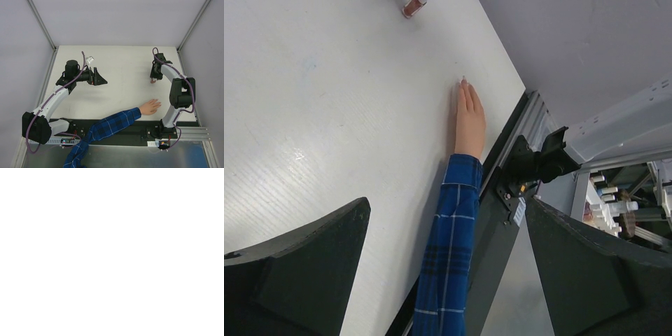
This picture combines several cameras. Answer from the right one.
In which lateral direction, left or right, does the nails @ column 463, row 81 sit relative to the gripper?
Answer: Right.
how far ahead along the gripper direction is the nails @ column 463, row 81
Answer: Approximately 38.4 cm.
